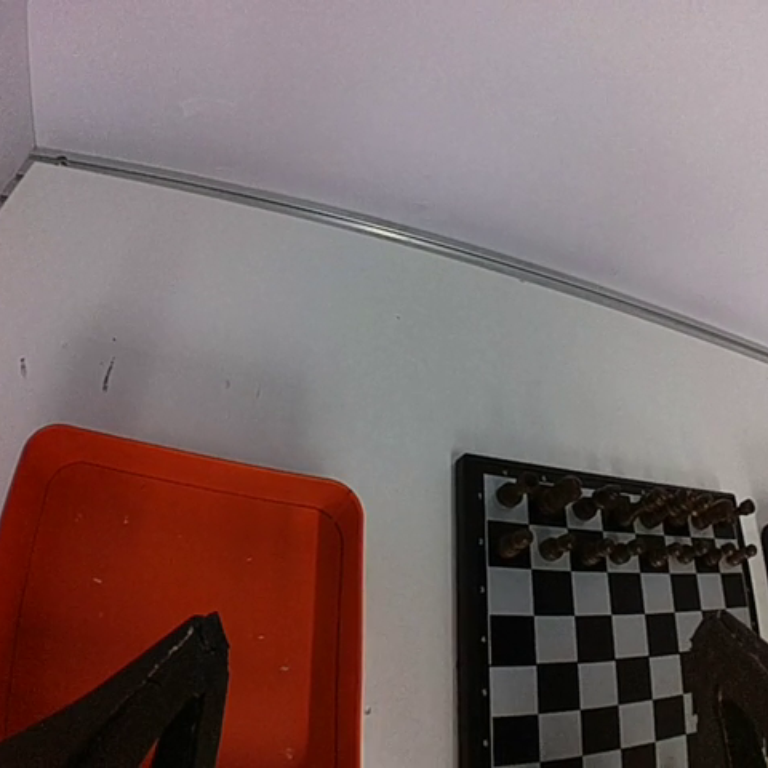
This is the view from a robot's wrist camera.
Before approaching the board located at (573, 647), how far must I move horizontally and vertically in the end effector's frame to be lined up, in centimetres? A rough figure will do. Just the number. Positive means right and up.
[7, -21]
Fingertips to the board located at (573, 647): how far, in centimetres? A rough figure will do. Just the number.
27
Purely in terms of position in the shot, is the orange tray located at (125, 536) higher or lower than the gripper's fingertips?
Higher
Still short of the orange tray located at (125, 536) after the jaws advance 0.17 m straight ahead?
No
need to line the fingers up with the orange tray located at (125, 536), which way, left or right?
left
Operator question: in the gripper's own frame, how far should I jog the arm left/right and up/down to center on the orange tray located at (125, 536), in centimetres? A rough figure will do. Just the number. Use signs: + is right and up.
[-19, -11]
